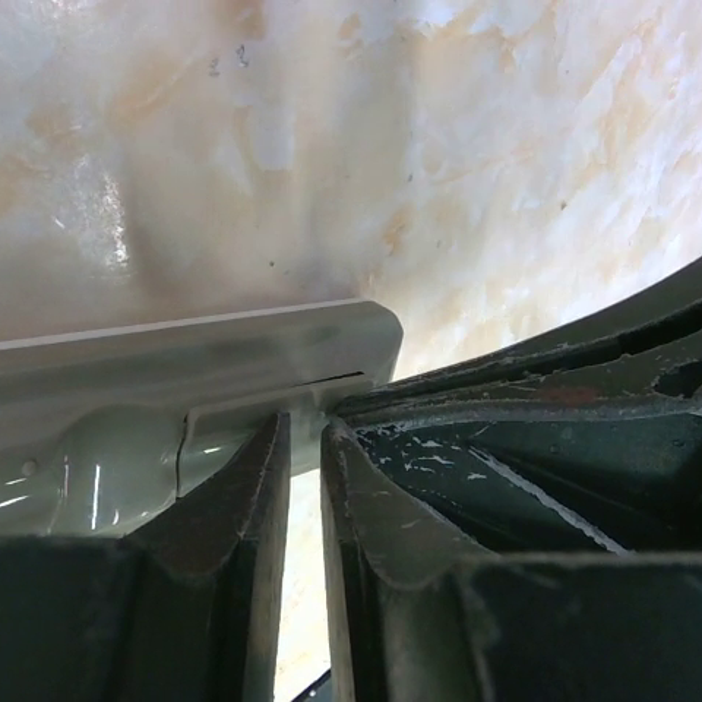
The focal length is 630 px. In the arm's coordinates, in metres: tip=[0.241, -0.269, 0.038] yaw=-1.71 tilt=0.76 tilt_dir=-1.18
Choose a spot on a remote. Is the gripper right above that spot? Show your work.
Remote: at (136, 380)
Going straight down, the gripper lands at: (286, 424)
Error right in the image ≈ -0.033 m
Error up in the image ≈ 0.022 m
Image right, in the arm's axes = (cos(yaw), sin(yaw)) = (cos(-1.71), sin(-1.71)) = (-0.139, -0.990)
Image up, in the arm's axes = (-sin(yaw), cos(yaw)) = (0.990, -0.139)
Move = error right × image right + error up × image up = -0.033 × (-0.139, -0.990) + 0.022 × (0.990, -0.139) = (0.026, 0.030) m
Goal = tip + move = (0.241, -0.269) + (0.026, 0.030) = (0.267, -0.239) m
Length of the move = √(0.026² + 0.030²) = 0.040 m
Lined up (within 0.02 m)? 0.040 ≥ 0.02, so no
